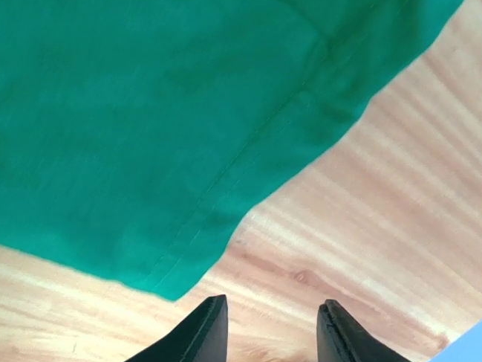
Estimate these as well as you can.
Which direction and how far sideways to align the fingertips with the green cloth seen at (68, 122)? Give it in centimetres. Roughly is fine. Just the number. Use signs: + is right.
-6

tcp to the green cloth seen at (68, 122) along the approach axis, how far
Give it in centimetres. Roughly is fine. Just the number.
3

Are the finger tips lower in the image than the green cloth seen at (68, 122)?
yes

